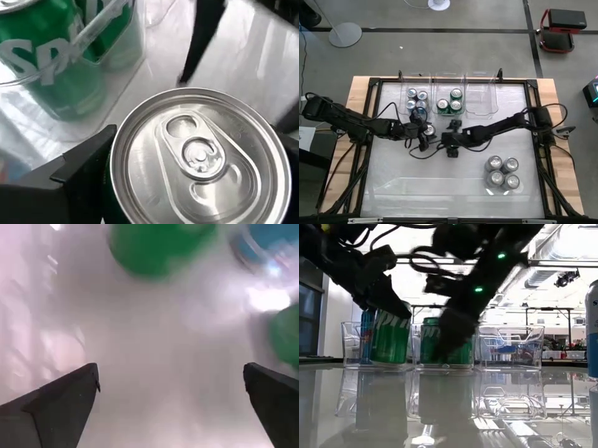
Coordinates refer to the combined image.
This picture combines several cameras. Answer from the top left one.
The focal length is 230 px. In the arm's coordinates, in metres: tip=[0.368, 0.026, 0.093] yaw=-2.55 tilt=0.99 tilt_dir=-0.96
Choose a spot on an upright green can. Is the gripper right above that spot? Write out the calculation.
Upright green can: pixel (200, 156)
Where the gripper would land: (191, 137)
Offset right in the picture: about 0.001 m
Offset up in the picture: about -0.020 m
Picture right, in the arm's axes = (cos(yaw), sin(yaw)) = (cos(-2.55), sin(-2.55)) = (-0.830, -0.558)
Picture up, in the arm's axes = (-sin(yaw), cos(yaw)) = (0.558, -0.830)
Move = offset right * picture right + offset up * picture up = 0.001 * (-0.830, -0.558) + (-0.020) * (0.558, -0.830) = (-0.012, 0.016) m
Target = tip + move = (0.368, 0.026) + (-0.012, 0.016) = (0.356, 0.042) m
Distance to move = sqrt((-0.012)^2 + 0.016^2) = 0.02000 m
Lined up (within 0.02 m)? 0.02000 >= 0.02, so no
